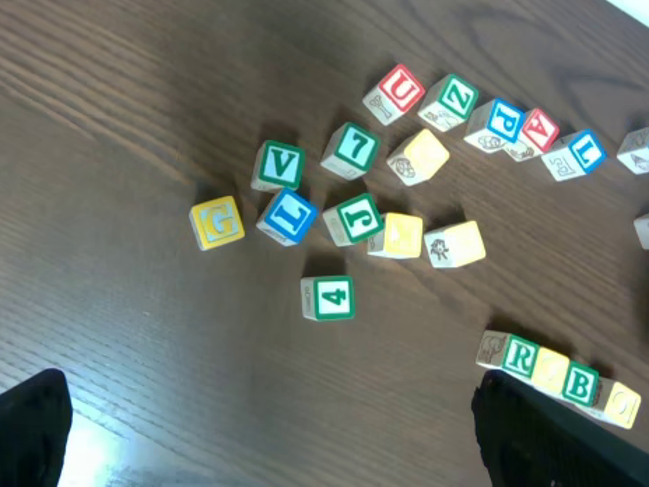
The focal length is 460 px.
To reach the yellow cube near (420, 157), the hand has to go right.
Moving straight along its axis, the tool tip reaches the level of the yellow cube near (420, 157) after 270 mm.
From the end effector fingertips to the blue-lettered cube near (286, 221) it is 230 mm.
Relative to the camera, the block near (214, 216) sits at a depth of 310 mm.
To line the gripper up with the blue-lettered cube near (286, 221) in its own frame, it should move 12 mm to the right and 60 mm down.
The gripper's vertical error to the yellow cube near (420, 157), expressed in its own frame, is 28 mm down.
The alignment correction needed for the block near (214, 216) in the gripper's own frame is 37 mm to the left and 52 mm down.
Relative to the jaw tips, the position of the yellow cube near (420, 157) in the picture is higher.
